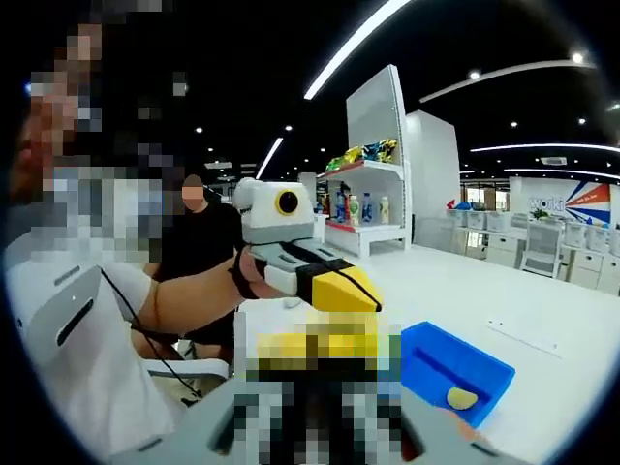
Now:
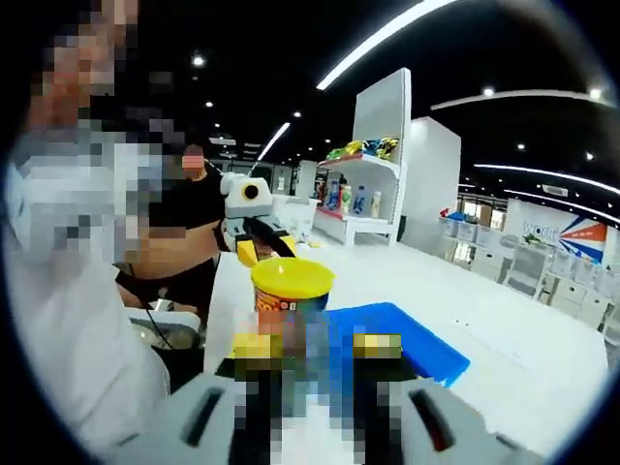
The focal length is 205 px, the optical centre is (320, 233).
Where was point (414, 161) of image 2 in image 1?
[413, 158]
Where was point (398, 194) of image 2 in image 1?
[406, 196]
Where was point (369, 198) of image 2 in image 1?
[377, 204]
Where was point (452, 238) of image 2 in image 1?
[463, 228]
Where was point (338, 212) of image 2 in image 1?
[349, 224]
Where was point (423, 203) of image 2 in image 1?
[429, 199]
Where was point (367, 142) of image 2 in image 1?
[366, 148]
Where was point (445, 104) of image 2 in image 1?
[433, 94]
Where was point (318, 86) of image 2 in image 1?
[305, 96]
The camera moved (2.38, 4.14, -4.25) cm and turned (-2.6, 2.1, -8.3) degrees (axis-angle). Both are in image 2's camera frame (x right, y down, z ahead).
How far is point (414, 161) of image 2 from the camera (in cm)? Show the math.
Same point in image 1: (413, 158)
Lens distortion: too large to triangulate
Estimated depth ≈ 265.2 cm
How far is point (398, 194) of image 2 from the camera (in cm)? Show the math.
Same point in image 1: (406, 196)
Lens distortion: too large to triangulate
Estimated depth ≈ 121.0 cm
